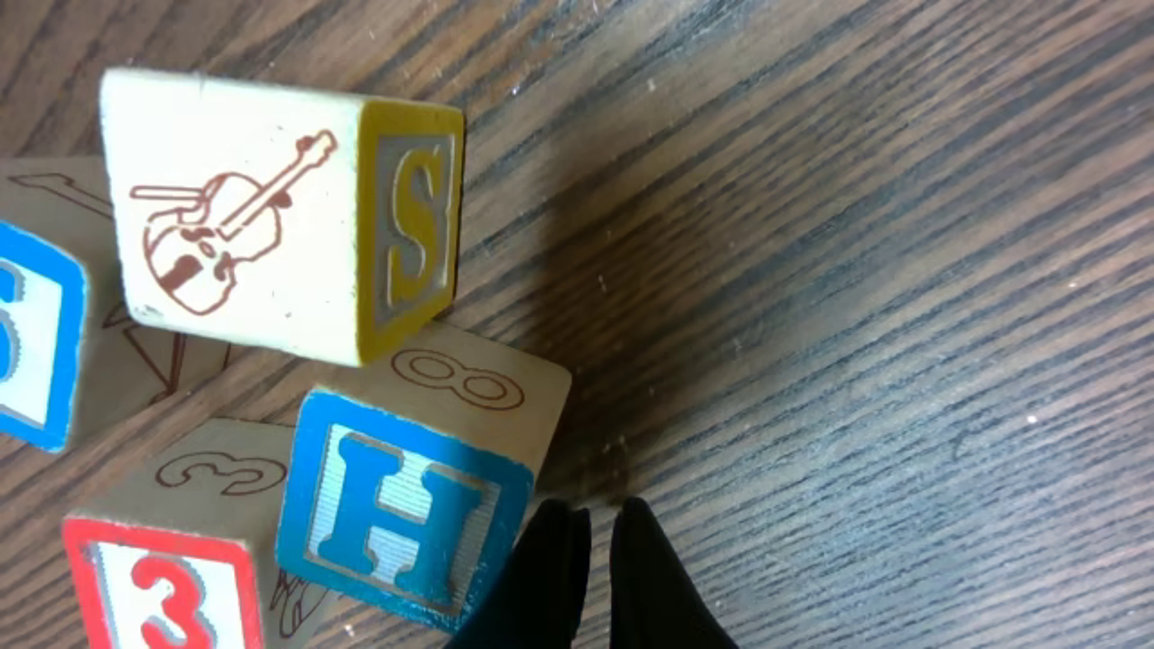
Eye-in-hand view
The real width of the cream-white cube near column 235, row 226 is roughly 2.9 centimeters.
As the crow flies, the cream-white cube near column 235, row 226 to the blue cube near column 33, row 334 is 3.4 centimeters.
